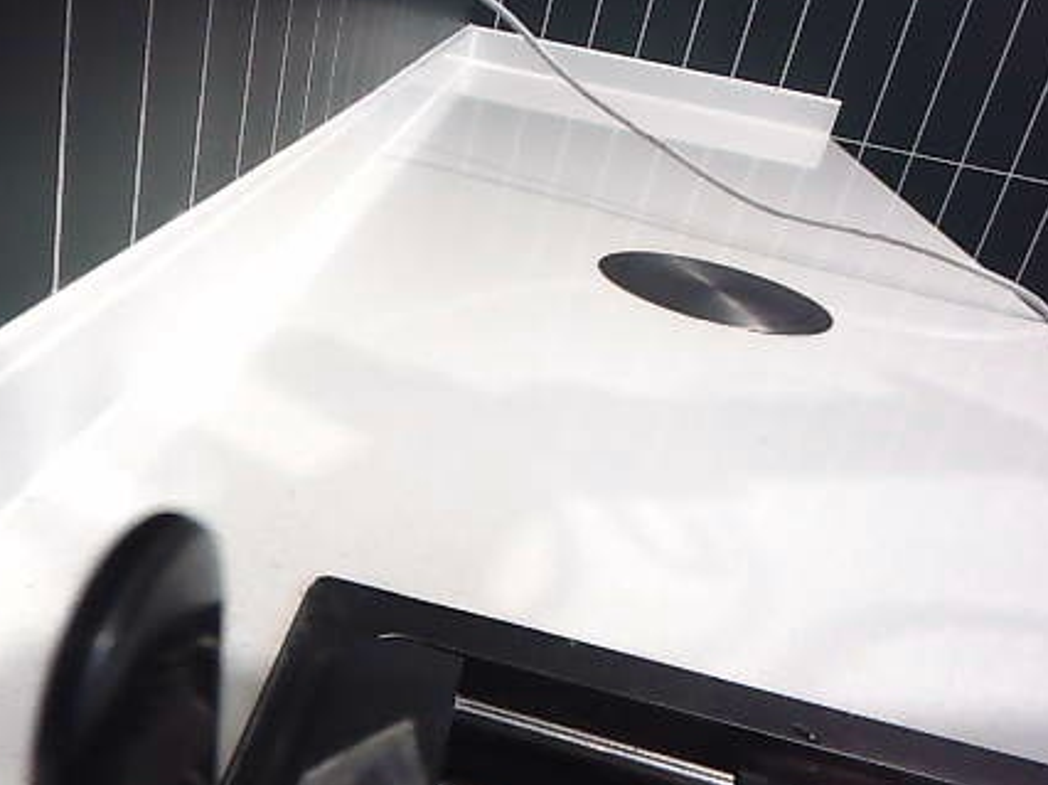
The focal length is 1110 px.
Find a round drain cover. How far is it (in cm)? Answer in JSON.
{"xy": [694, 289], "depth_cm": 80.0}
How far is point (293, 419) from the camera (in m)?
0.487
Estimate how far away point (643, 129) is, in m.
1.375
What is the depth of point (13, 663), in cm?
30.5
